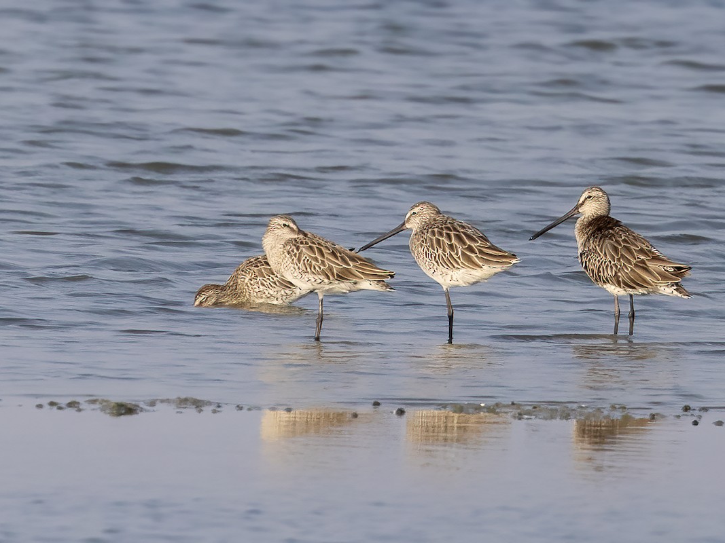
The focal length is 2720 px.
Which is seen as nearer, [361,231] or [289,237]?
[289,237]

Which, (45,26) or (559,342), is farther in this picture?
(45,26)

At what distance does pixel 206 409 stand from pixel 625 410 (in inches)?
84.8

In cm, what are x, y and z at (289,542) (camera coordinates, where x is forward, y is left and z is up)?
(959, 26, -96)

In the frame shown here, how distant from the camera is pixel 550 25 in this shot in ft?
183

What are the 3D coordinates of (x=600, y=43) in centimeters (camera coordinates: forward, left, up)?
(5244, -459, 440)

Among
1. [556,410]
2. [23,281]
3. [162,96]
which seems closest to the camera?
[556,410]

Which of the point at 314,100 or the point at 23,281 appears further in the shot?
the point at 314,100

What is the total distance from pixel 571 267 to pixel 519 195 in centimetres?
691

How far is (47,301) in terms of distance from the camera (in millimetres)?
20203

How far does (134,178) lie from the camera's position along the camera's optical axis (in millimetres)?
31953

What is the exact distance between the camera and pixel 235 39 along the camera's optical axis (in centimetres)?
5056

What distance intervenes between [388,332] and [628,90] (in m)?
26.6

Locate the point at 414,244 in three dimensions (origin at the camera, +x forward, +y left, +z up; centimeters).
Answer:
(2048, -39, 21)

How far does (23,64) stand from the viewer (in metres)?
44.8

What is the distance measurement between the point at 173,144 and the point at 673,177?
6.57 meters

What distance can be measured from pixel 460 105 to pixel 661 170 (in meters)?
7.42

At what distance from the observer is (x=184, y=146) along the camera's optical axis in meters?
35.4

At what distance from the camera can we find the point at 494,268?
19.3 m

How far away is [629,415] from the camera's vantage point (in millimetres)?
13734

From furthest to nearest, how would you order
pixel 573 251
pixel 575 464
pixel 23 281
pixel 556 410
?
pixel 573 251
pixel 23 281
pixel 556 410
pixel 575 464

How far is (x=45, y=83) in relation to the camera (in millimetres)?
42407

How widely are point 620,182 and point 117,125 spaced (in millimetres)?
7665
